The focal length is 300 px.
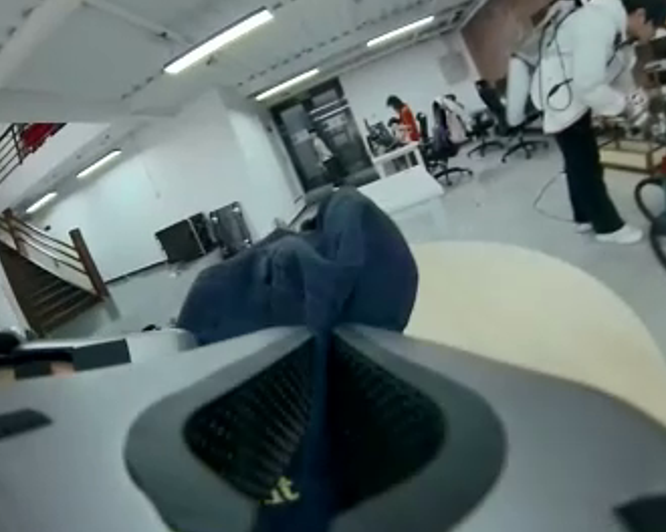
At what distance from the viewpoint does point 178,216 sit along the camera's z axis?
4.75 m

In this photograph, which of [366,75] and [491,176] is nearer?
[491,176]

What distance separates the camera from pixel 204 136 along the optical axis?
4.26 meters

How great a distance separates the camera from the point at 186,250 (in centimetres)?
483.8

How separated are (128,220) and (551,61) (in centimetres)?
597.9

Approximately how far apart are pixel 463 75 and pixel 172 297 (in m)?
5.72

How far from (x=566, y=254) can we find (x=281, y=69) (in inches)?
186.03

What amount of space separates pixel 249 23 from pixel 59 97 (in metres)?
2.36

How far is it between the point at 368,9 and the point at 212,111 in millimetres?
2911

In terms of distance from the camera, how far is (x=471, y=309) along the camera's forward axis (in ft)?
1.67

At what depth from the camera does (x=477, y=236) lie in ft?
7.62

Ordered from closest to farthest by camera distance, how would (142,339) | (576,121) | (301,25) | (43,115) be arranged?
(142,339) < (576,121) < (43,115) < (301,25)

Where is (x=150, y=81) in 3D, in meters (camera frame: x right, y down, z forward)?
(-2.429, -2.268, 3.088)

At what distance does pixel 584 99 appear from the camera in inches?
40.98

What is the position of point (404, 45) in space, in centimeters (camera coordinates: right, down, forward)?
(125.5, -360.1, 411.0)

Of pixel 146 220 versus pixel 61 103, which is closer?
pixel 61 103

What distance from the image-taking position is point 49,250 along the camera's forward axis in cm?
450.2

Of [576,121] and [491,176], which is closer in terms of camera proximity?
[576,121]

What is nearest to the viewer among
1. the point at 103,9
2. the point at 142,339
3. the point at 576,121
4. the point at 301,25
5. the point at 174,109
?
the point at 142,339

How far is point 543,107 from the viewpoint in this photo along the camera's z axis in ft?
4.07

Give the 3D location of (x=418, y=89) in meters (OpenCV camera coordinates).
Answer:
(1.484, -2.875, 4.399)

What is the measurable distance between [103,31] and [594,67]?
350.8 cm

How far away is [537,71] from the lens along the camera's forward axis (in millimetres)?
1171
